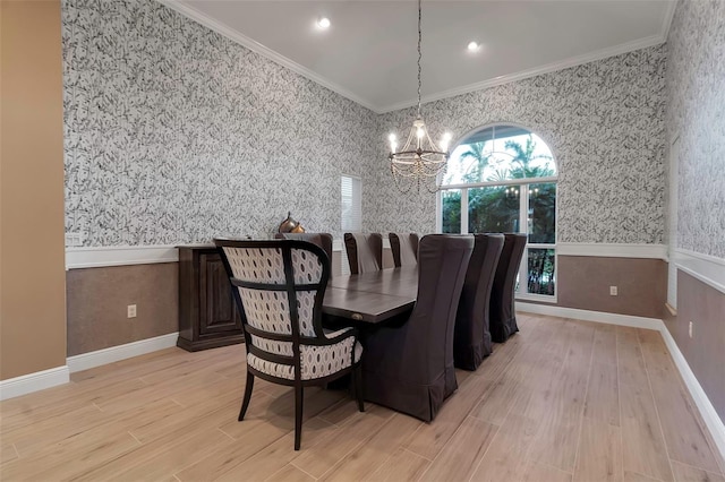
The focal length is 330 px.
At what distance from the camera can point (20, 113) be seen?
7.08ft

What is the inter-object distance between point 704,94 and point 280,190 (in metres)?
3.94

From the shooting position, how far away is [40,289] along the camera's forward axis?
2.24m

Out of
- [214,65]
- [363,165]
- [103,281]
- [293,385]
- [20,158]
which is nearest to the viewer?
[293,385]

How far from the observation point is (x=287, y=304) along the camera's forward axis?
1.60 metres

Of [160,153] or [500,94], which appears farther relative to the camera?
[500,94]

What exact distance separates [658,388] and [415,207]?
389 centimetres

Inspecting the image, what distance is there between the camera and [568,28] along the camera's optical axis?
360cm

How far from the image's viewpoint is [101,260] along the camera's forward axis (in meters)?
2.71

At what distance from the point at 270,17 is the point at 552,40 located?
3166mm

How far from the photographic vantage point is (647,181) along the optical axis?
12.4 ft

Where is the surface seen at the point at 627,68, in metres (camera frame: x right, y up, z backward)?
(3.12, 2.04, -3.89)

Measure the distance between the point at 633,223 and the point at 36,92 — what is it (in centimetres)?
567

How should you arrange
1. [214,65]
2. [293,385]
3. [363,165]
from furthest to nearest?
[363,165]
[214,65]
[293,385]

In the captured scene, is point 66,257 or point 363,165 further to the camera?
point 363,165

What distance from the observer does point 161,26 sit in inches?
121

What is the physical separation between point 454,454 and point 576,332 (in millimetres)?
2782

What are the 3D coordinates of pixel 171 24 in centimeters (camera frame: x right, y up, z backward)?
(-182, 207, -314)

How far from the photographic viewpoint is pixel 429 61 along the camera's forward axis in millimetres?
4316

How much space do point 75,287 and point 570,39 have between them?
5.48m

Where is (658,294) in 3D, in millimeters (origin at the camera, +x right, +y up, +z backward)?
(3308, -601, -3686)

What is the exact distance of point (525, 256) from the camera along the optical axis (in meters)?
4.68

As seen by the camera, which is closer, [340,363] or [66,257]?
[340,363]
